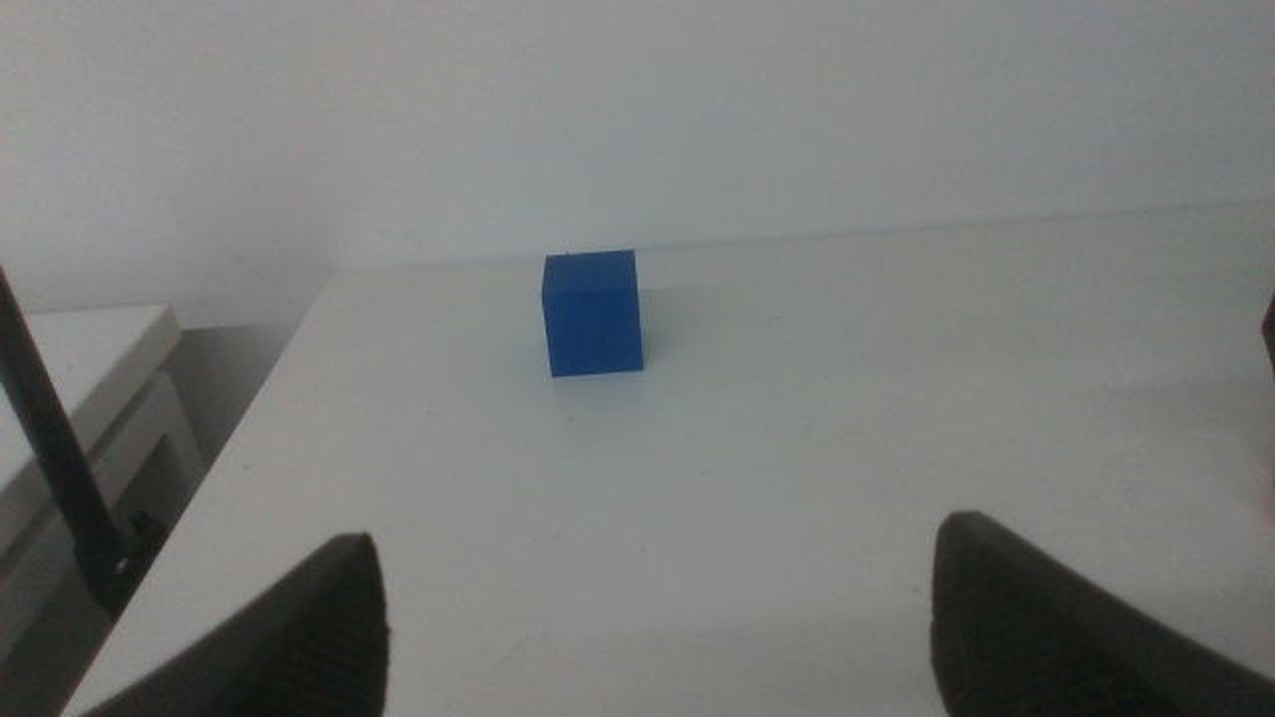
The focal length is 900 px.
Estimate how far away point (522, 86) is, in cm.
58.2
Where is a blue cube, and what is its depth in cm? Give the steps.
Position in the image: (590, 279)
Endpoints: (545, 317), (638, 309)
Size in the image = √((638 - 545)² + (317 - 309)²) = 93 px
Real size ≈ 4.9 cm
Depth = focal length · real size / size in the image = 900 · 4.9 / 93 = 47.4 cm
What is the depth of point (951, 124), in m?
0.601
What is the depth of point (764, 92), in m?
0.587
